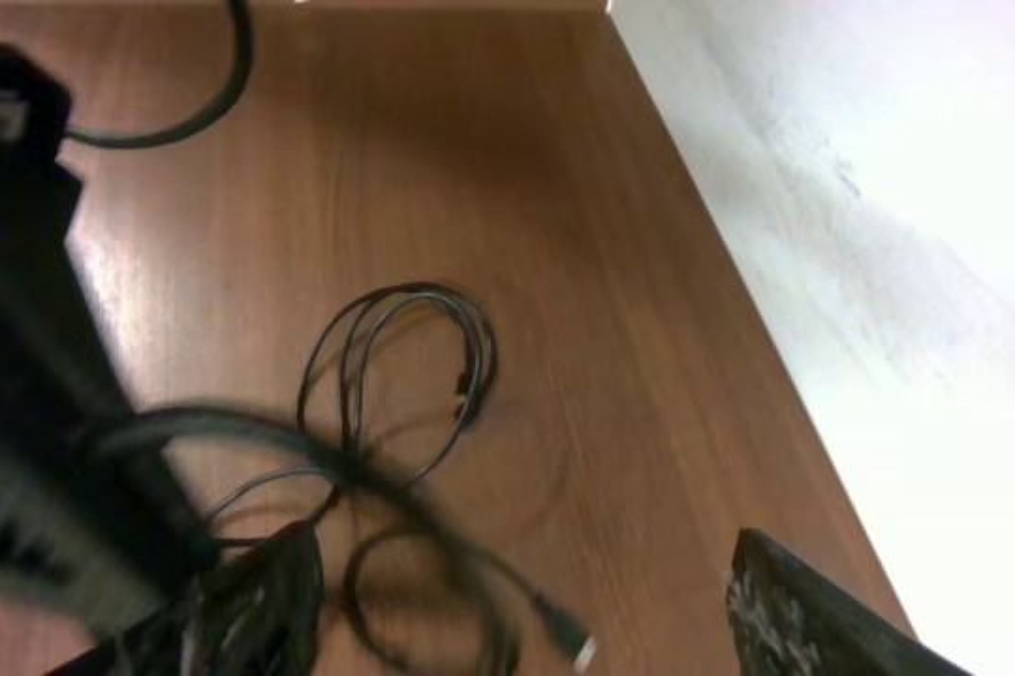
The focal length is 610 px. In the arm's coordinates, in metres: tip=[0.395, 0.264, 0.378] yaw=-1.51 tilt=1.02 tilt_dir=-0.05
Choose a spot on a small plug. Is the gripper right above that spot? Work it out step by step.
Small plug: pixel (570, 637)
Going straight down, the gripper lands: below the image
Offset right in the image: about 0.099 m
Offset up in the image: about 0.037 m
Image right, in the arm's axes = (cos(yaw), sin(yaw)) = (cos(-1.51), sin(-1.51)) = (0.061, -0.998)
Image up, in the arm's axes = (-sin(yaw), cos(yaw)) = (0.998, 0.061)
Move = offset right * image right + offset up * image up = 0.099 * (0.061, -0.998) + 0.037 * (0.998, 0.061) = (0.043, -0.097) m
Goal = tip + move = (0.395, 0.264) + (0.043, -0.097) = (0.438, 0.167) m
Length of the move = sqrt(0.043^2 + (-0.097)^2) = 0.106 m
Lined up (within 0.02 m)? 0.106 >= 0.02, so no
